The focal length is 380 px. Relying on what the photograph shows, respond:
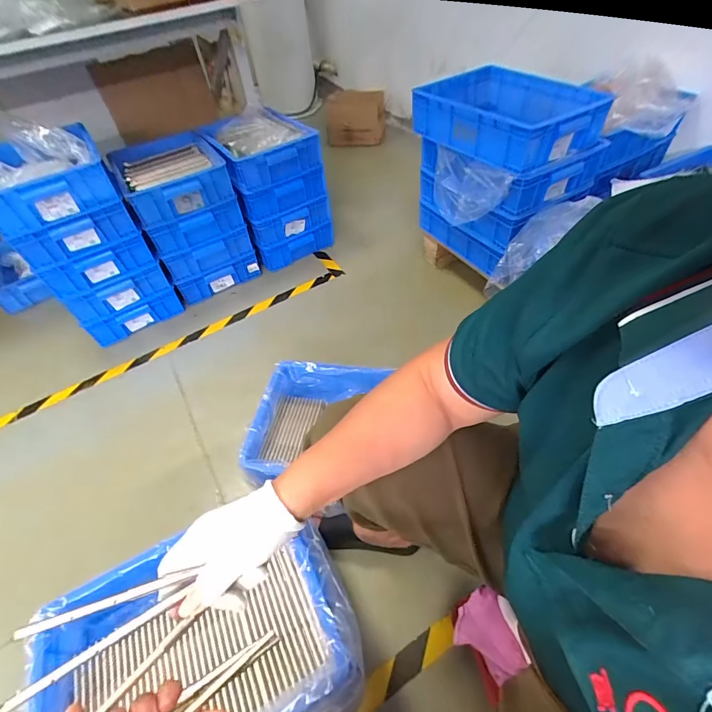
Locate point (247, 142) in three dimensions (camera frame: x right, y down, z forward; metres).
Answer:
(-0.366, -0.716, 1.288)

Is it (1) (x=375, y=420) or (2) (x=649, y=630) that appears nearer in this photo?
(2) (x=649, y=630)

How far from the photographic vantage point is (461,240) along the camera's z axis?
114.5 centimetres

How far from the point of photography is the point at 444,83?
99.3 cm

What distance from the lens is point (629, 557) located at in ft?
0.714

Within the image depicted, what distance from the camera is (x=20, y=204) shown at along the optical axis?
88.0 centimetres

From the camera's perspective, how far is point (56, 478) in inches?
36.60

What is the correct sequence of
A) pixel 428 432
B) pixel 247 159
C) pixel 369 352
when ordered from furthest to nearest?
pixel 369 352, pixel 247 159, pixel 428 432

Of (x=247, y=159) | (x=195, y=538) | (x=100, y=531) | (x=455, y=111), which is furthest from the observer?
(x=247, y=159)

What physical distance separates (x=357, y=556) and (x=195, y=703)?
1.759 ft

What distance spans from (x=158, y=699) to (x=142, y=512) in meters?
0.715

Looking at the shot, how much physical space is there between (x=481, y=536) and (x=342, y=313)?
104.0 cm

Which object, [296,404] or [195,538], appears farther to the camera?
[296,404]

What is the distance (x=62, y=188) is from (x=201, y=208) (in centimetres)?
33.0

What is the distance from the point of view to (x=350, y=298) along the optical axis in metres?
1.398

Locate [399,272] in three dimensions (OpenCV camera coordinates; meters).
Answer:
(0.159, -0.306, 1.396)

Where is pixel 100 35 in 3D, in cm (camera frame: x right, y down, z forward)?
(-86.5, -108.4, 129.8)

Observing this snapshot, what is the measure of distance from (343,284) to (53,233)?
2.744ft

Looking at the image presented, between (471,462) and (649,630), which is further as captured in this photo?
(471,462)

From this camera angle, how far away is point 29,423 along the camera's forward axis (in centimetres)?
103.4

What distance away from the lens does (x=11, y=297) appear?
1.317 metres

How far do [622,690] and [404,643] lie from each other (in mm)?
608

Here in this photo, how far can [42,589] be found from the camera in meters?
0.827
